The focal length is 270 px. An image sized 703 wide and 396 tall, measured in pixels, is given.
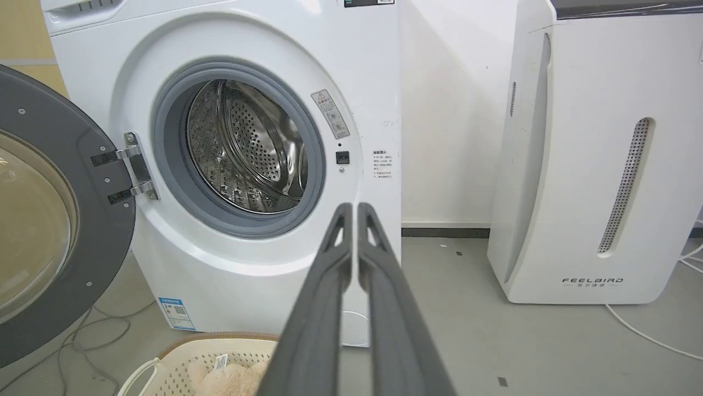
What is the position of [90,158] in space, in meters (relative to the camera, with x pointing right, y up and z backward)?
(-0.444, 0.063, -0.446)

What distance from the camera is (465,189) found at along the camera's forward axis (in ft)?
3.12

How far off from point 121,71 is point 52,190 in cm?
22.2

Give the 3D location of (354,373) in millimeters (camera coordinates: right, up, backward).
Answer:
(10, -400, -597)

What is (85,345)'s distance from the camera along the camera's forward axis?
0.71m

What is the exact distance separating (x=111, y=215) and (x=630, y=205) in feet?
3.42

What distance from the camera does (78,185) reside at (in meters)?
0.43

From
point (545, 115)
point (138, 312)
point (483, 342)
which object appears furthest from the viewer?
point (138, 312)

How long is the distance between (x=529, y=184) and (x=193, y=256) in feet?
2.52

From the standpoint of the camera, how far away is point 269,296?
0.59 metres

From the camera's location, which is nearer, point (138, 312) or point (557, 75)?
point (557, 75)

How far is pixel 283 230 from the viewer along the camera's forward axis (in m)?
0.54

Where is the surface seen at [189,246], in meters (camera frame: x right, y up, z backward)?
(-0.351, -0.111, -0.587)

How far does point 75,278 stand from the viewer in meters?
0.45

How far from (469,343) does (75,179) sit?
0.86 metres

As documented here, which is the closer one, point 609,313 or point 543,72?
point 543,72

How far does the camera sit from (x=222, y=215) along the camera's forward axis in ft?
1.89

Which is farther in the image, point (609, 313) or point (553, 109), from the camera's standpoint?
point (609, 313)

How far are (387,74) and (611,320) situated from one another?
81.7 cm

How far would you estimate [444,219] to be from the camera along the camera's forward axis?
3.310 ft

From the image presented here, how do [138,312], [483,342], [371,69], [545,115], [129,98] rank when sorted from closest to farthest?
1. [371,69]
2. [129,98]
3. [545,115]
4. [483,342]
5. [138,312]

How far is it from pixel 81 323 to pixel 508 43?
5.044 ft

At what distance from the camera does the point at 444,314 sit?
0.73m
